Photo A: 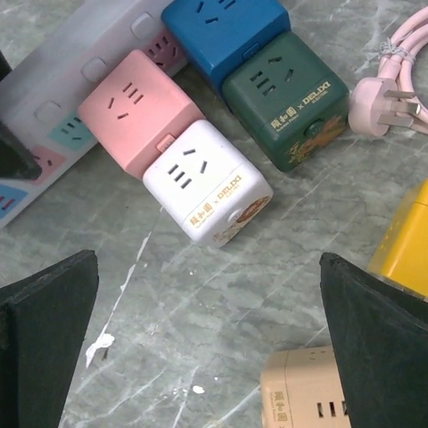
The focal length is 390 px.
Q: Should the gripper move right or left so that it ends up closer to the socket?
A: right
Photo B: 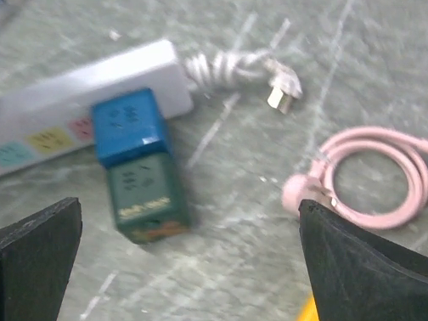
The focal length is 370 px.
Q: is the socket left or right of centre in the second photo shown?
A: left
